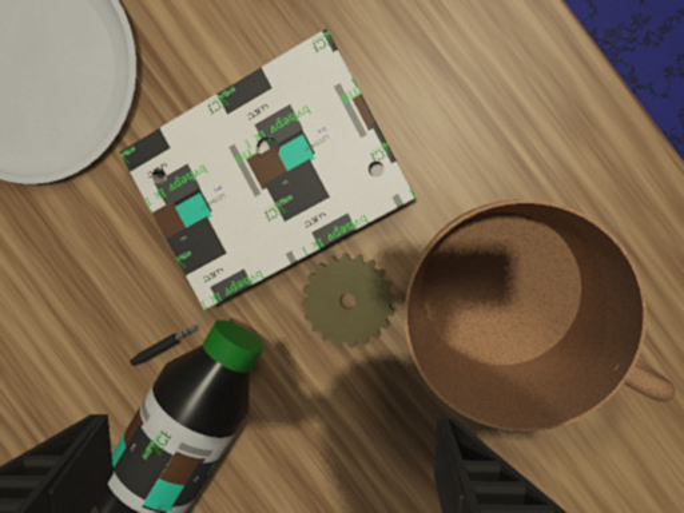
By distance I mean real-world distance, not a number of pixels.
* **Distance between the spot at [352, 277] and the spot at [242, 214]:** 0.068 m
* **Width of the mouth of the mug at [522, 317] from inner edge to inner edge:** 0.096 m
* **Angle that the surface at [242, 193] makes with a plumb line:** 90 degrees
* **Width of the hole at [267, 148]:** 0.013 m
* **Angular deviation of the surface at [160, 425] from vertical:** 74 degrees
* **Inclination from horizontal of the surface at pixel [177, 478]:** 33 degrees
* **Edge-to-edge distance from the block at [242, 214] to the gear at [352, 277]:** 0.007 m
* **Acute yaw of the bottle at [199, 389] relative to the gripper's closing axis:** 59 degrees
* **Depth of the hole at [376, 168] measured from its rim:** 0.014 m
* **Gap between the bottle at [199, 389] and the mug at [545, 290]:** 0.084 m
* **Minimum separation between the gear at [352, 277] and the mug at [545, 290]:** 0.013 m
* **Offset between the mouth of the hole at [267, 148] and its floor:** 0.008 m
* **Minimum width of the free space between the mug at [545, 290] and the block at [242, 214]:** 0.021 m
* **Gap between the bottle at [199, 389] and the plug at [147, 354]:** 0.012 m
